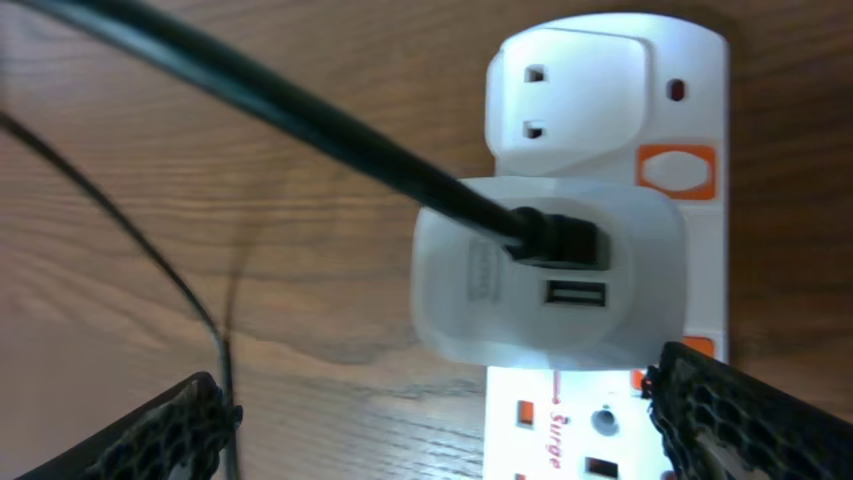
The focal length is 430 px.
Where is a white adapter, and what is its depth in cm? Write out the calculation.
Pixel: (508, 314)
Edge pixels: (414, 267), (685, 279)
Size in the image = √((685 − 414)² + (279 − 267)²) = 271 px
Physical size ≈ 6.4 cm
Distance from the camera = focal length × physical size / size in the image = 430 × 6.4 / 271 = 10.2 cm
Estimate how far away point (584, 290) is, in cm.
9.8
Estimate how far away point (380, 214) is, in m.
0.191
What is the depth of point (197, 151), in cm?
24.9
